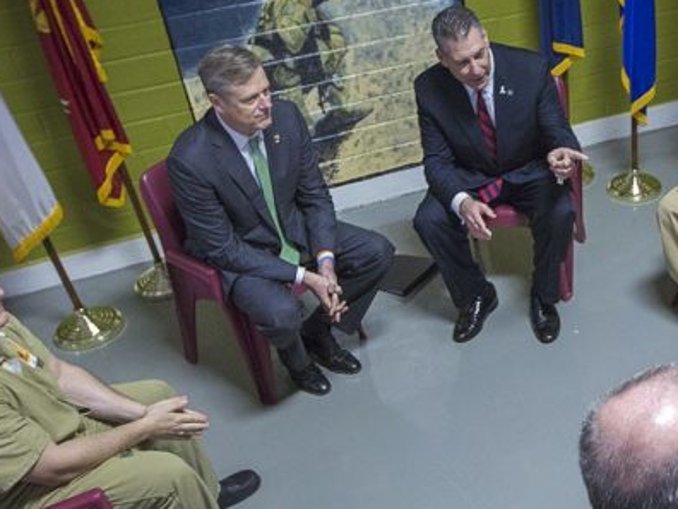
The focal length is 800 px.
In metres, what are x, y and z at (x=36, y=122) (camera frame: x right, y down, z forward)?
(-1.24, -0.55, 3.95)

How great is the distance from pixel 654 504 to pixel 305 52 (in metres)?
3.39

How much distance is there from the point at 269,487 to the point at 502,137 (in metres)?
1.63

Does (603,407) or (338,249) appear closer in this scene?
(603,407)

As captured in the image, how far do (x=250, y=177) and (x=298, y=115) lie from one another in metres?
0.38

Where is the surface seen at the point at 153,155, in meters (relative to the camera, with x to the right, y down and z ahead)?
(-0.81, -0.45, 4.11)

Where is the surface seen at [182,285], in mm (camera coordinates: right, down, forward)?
(-563, 129, 3302)

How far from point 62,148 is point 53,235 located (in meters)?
0.44

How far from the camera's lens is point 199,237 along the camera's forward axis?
3020 mm

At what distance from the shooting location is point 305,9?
3.96 m

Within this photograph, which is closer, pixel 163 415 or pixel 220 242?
pixel 163 415

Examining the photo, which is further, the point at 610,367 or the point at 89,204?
the point at 89,204

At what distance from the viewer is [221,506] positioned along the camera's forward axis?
2727mm

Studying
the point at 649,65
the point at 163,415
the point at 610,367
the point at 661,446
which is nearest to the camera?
the point at 661,446

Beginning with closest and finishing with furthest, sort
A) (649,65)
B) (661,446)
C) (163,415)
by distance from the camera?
(661,446) → (163,415) → (649,65)

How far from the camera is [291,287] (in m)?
3.04

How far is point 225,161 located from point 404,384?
40.9 inches

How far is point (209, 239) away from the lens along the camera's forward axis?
9.84ft

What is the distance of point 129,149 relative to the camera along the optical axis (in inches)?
146

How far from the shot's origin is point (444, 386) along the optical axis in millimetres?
3048

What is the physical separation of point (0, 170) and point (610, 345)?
99.2 inches

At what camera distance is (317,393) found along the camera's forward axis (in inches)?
124

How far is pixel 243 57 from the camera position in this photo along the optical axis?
2919 mm
